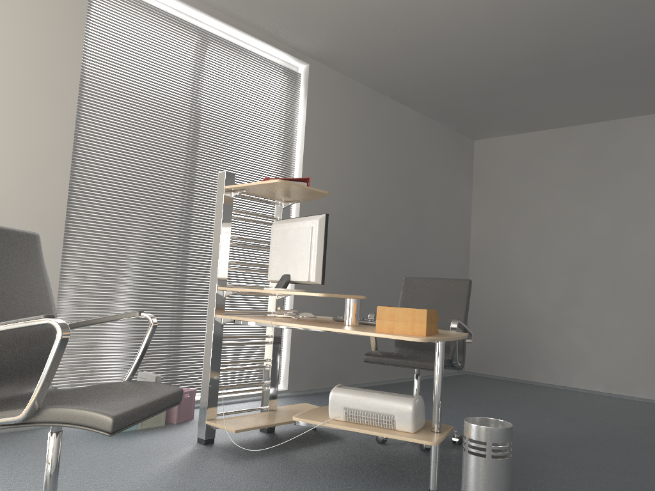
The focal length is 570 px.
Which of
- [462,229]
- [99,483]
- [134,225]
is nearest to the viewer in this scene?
[99,483]

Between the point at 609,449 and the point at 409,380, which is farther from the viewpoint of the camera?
the point at 409,380

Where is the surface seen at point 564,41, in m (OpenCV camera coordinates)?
(1.88, -1.61, 4.49)

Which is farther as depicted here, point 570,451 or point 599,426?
point 599,426

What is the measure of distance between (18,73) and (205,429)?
2311mm

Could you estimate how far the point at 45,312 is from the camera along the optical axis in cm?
198

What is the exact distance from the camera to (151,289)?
13.0 ft

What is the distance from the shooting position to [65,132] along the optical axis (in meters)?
3.48

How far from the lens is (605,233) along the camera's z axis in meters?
6.19

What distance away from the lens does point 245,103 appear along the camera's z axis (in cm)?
463

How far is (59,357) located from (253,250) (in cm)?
319

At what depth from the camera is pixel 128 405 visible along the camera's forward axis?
5.29 ft

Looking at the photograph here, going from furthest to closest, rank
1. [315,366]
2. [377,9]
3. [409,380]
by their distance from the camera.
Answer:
[409,380]
[315,366]
[377,9]

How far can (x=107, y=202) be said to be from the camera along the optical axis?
3741mm

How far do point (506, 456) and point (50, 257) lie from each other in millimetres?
2749

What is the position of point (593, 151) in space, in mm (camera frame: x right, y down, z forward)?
(2986, -1050, 6358)

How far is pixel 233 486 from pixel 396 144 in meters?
4.30

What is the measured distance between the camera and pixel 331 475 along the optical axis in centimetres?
280

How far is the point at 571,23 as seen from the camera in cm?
420

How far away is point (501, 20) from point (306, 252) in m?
2.52

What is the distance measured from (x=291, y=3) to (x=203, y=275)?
6.94 feet

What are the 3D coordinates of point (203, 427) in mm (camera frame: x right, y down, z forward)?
(-703, 1028, 3205)

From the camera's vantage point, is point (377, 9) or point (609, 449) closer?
point (609, 449)
